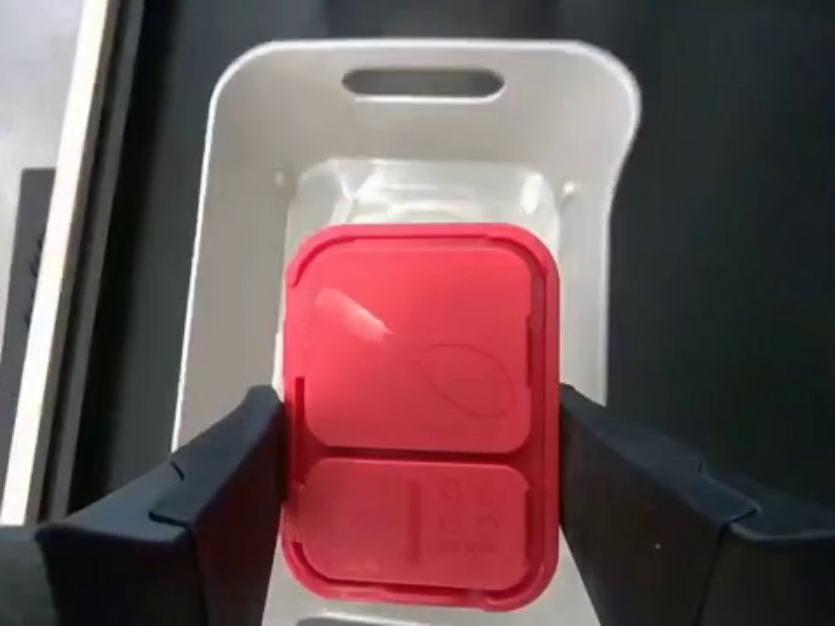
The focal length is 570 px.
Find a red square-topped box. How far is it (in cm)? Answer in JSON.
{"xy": [421, 346], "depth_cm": 8.7}
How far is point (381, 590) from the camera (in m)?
0.087
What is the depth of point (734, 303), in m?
0.239
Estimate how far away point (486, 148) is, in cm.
23.4
